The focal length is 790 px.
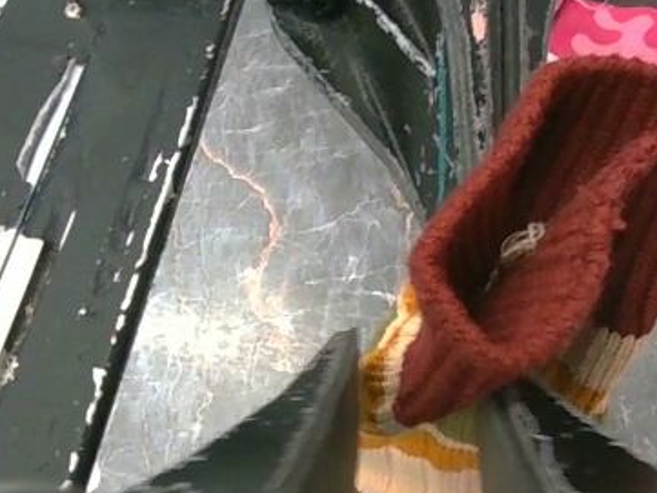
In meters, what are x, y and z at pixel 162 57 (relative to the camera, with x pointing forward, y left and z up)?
(0.423, 0.084, 0.098)

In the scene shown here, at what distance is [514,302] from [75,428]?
0.897 ft

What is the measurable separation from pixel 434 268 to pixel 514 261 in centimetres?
2.2

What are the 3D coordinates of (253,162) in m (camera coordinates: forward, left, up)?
(0.396, 0.035, 0.041)

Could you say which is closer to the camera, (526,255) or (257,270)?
(526,255)

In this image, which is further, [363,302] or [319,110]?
[319,110]

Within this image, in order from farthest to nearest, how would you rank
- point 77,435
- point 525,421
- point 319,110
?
point 319,110, point 77,435, point 525,421

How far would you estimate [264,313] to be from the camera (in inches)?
14.28

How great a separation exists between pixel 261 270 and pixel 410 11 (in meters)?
0.233

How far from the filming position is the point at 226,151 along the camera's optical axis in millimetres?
399

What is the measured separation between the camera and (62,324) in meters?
0.365

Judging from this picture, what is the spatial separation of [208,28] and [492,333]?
349 millimetres

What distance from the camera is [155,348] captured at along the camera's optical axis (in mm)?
359

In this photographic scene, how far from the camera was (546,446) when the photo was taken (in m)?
0.088

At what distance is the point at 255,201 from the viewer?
0.387 m

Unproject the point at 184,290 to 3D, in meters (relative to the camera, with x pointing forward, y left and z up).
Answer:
(0.370, 0.064, -0.020)

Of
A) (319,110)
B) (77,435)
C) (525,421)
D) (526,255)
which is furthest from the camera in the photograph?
(319,110)

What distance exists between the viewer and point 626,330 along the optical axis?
124 millimetres

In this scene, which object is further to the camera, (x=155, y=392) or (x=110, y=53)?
(x=110, y=53)

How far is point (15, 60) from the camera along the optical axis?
1.387 ft

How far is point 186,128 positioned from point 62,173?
0.204ft

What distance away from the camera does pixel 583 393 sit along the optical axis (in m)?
0.130

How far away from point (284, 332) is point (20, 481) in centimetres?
12.3
